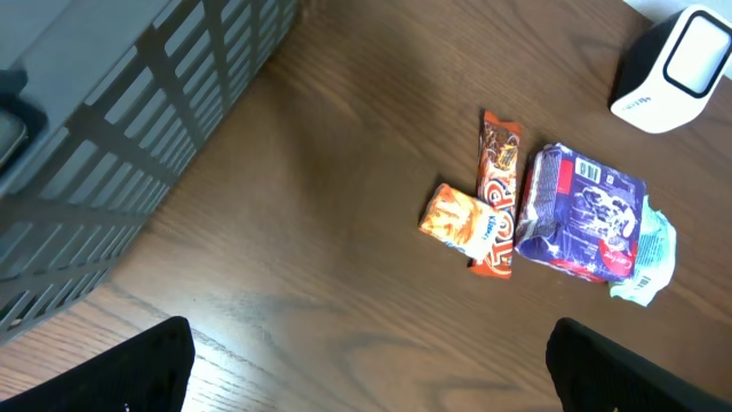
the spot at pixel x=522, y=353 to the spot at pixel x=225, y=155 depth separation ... 58mm
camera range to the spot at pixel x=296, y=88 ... 378mm
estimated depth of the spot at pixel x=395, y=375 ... 374mm
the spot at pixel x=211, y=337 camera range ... 335mm
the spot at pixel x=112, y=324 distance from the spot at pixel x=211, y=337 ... 81mm
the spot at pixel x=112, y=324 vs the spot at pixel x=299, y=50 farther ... the spot at pixel x=299, y=50
